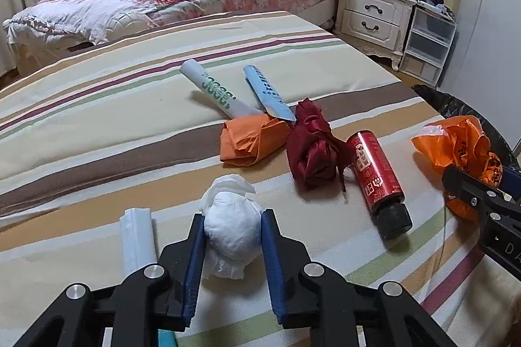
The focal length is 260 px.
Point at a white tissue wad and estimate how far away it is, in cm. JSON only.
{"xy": [231, 233], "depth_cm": 10.8}
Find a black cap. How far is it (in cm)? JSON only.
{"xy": [393, 218], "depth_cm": 12.5}
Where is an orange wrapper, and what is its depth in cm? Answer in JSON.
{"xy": [246, 143], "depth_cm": 16.8}
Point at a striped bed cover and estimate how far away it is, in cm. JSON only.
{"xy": [58, 143], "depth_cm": 19.7}
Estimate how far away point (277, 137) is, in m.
0.177
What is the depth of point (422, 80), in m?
1.466
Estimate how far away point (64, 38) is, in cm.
56.8
